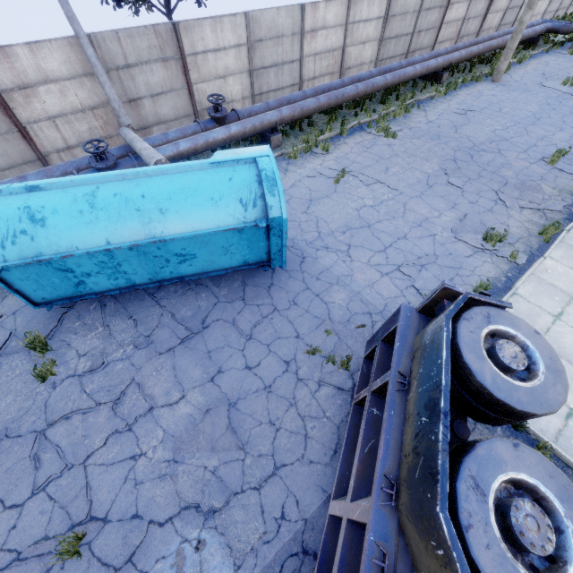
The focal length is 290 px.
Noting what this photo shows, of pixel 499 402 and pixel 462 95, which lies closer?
pixel 499 402

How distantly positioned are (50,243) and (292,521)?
6.21 meters

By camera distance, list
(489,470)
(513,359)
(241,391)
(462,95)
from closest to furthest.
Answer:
(489,470)
(513,359)
(241,391)
(462,95)

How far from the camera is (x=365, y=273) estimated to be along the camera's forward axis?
24.9 feet

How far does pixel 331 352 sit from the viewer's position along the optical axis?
6.17m

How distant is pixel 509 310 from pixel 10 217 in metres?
10.5

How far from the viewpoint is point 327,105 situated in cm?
1226

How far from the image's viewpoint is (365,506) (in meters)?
2.85

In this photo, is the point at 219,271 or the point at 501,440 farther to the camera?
the point at 219,271

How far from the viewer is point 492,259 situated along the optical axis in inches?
311

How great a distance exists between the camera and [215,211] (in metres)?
5.56

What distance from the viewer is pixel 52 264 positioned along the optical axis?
5.39 m

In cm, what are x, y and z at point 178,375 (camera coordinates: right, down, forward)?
(-219, 181, 582)

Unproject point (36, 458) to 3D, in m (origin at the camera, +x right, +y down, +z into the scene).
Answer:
(-4.32, 2.97, 4.94)

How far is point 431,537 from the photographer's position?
7.48 feet

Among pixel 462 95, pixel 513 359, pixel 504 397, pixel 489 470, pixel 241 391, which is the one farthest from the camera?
pixel 462 95

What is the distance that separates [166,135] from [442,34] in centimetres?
2037

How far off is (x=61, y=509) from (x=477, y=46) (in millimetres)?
26580

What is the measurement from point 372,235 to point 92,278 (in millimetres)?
7192

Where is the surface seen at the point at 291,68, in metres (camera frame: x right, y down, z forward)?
(0.23, -10.25, 13.47)

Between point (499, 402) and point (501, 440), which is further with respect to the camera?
point (499, 402)

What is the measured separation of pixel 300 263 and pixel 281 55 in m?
10.9

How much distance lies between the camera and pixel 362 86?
13023 mm
